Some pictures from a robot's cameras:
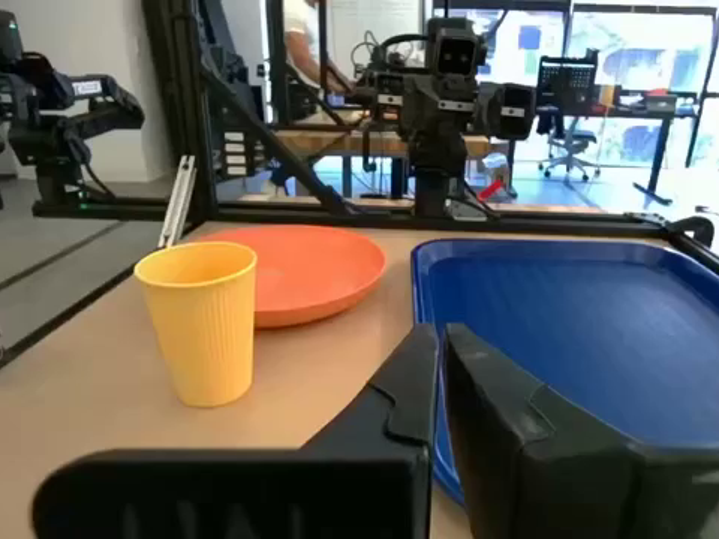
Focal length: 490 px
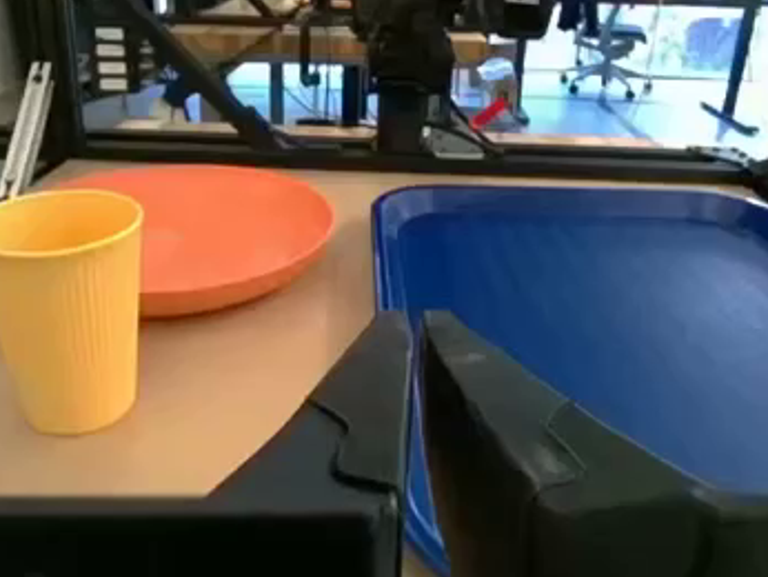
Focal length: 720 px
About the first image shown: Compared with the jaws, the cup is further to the left in the image.
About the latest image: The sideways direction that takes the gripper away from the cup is right.
